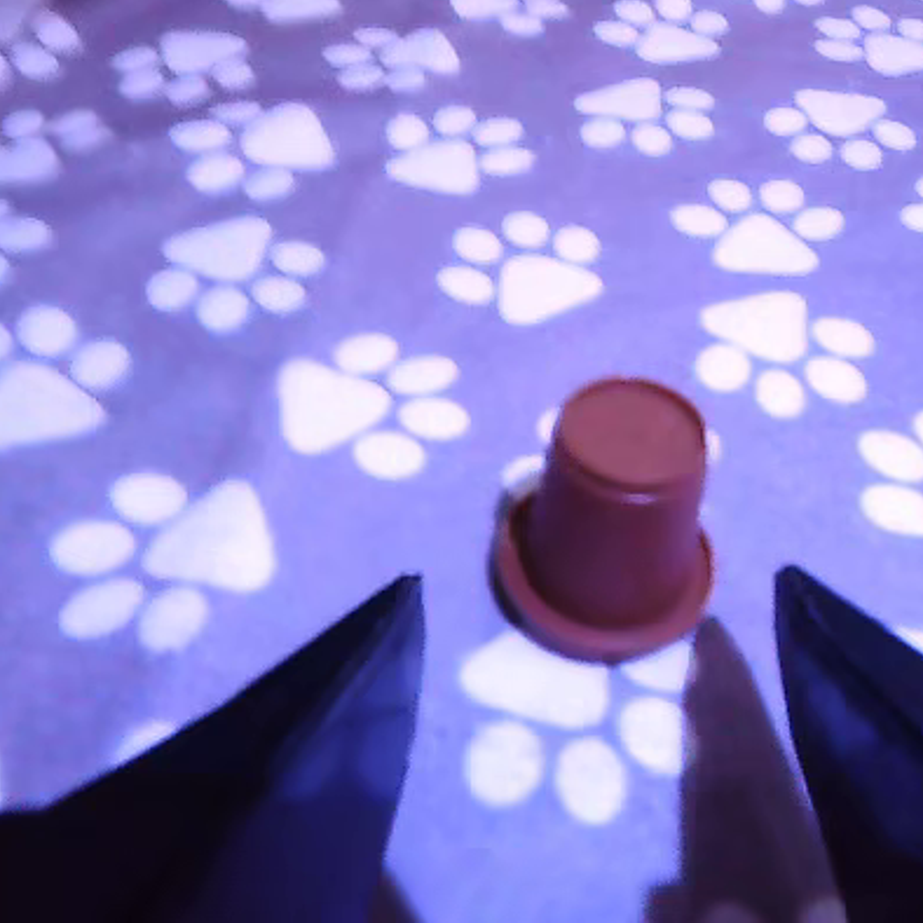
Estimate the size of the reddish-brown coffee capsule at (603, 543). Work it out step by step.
True span ≈ 3.7 cm
Edges: (603, 380), (603, 659)
Span in the image = 659 - 380 = 279 px
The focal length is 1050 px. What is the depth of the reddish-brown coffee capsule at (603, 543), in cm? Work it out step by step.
Distance from the camera = focal length × true span / span in the image = 1050 × 3.7 / 279 = 13.9 cm
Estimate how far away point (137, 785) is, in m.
0.081
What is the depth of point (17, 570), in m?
0.151
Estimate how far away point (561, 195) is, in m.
0.221
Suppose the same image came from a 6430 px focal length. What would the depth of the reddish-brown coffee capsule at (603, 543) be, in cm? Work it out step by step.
Distance from the camera = focal length × true span / span in the image = 6430 × 3.7 / 279 = 85.3 cm
